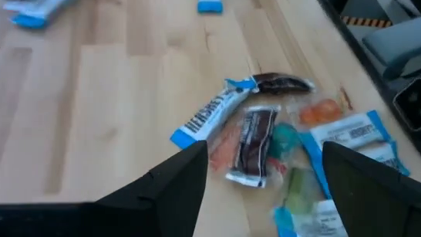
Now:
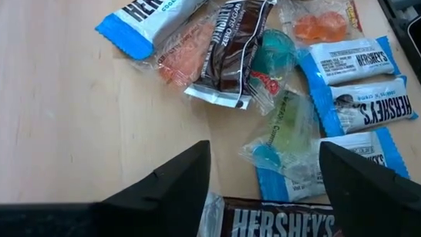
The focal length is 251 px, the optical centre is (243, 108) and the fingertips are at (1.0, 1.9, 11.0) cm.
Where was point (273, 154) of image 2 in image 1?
[287, 217]
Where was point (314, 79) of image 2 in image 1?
[315, 155]
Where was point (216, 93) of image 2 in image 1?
[245, 177]
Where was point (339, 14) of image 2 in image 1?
[332, 100]
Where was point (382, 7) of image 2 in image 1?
[373, 81]
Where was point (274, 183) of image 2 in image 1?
out of view
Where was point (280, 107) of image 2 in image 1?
[288, 182]
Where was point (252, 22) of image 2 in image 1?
[265, 125]
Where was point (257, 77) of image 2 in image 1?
[271, 162]
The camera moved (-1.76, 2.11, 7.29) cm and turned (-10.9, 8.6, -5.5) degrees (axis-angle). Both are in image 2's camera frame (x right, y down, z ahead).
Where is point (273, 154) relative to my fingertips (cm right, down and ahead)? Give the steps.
Match in image 1: (287, 217)
Lens distortion: small
Corrected for the turn = (287, 217) rotated by (10.9, -8.6, 5.5) degrees = (240, 165)
Disparity in x = 240 − 273 = -33 px
Pixels from centre = 240 − 243 = -3 px
Depth = (focal length × move right − pixels from centre × move ahead) ÷ disparity = (251 × (-1.76) − (-3) × 7.29) ÷ (-33) = (-441.76 − (-21.87)) ÷ (-33) = -419.89 ÷ (-33) = 12.7 cm
Right of the camera = (x − centre x) × depth ÷ focal length = (273 − 243) × 12.7 ÷ 251 = 1.5 cm
Down from the camera = (y − centre y) × depth ÷ focal length = (154 − 108) × 12.7 ÷ 251 = 2.3 cm
From the fingertips = (right, down, depth) − fingertips = (1.5, 2.3, 12.7) − (1.0, 1.9, 11.0) = (0.5, 0.4, 1.7) cm
Would the fingertips close on that exact spot? maybe
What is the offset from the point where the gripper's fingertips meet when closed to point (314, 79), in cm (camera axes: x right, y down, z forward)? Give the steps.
Match in image 1: (315, 155)
Lens distortion: small
Corrected for the turn = (315, 155) rotated by (10.9, -8.6, 5.5) degrees = (272, 111)
Disparity in x = 272 − 314 = -42 px
Pixels from centre = 272 − 243 = 29 px
Depth = (focal length × move right − pixels from centre × move ahead) ÷ disparity = (251 × (-1.76) − 29 × 7.29) ÷ (-42) = (-441.76 − 211.41) ÷ (-42) = -653.17 ÷ (-42) = 15.6 cm
Right of the camera = (x − centre x) × depth ÷ focal length = (314 − 243) × 15.6 ÷ 251 = 4.4 cm
Down from the camera = (y − centre y) × depth ÷ focal length = (79 − 108) × 15.6 ÷ 251 = -1.8 cm
From the fingertips = (right, down, depth) − fingertips = (4.4, -1.8, 15.6) − (1.0, 1.9, 11.0) = (3.4, -3.7, 4.6) cm
Would the fingertips close on that exact spot? no
